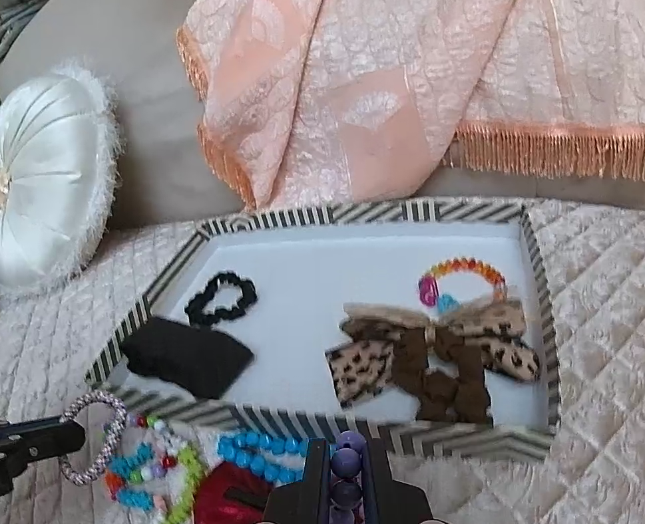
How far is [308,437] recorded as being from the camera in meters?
0.218

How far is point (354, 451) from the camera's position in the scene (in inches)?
4.31

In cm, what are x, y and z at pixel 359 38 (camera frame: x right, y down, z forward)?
(3.7, -25.1, 40.4)

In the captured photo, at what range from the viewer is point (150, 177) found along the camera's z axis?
2.020 feet

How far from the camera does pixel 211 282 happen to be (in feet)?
1.237

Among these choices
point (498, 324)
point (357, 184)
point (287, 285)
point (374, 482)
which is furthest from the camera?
point (357, 184)

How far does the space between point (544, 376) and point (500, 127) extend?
0.269 m

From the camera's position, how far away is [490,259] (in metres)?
0.331

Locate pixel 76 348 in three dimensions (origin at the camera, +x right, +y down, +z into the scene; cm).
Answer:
(-27.5, 8.2, 39.0)

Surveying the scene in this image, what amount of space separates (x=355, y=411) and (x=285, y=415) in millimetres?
51

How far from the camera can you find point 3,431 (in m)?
0.161

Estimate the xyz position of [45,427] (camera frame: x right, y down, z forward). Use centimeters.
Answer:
(-15.8, 8.3, 17.8)

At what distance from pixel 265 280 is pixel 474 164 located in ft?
0.818

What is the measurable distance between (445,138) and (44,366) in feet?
1.636

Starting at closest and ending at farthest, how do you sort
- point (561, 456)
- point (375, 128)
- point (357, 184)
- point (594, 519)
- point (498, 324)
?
point (594, 519) < point (561, 456) < point (498, 324) < point (375, 128) < point (357, 184)

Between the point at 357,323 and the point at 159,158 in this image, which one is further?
the point at 159,158

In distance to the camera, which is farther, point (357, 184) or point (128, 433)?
point (357, 184)

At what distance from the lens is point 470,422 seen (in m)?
0.190

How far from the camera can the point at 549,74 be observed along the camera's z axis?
330 millimetres

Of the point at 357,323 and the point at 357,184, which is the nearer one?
the point at 357,323

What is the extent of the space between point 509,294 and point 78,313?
1.568 ft

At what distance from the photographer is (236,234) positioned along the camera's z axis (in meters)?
0.443

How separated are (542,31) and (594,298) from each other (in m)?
0.264
